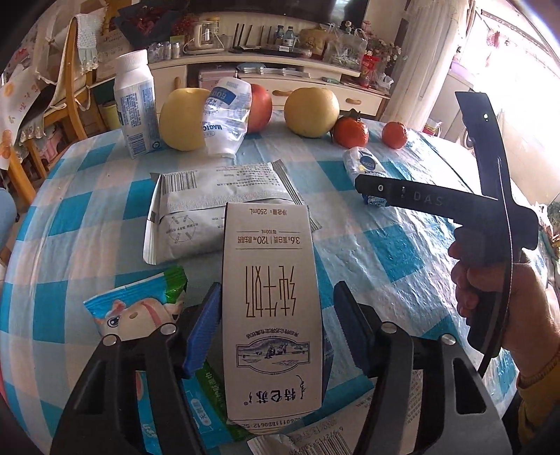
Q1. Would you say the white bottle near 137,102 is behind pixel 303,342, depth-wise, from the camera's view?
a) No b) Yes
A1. b)

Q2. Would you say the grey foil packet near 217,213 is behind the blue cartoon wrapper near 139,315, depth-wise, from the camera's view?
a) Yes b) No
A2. a)

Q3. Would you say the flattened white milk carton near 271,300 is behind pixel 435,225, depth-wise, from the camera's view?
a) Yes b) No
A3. b)

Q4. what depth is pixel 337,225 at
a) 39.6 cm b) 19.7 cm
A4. b)

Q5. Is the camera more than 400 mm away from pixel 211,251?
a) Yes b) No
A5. b)

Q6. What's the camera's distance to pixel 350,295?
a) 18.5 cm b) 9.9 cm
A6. b)

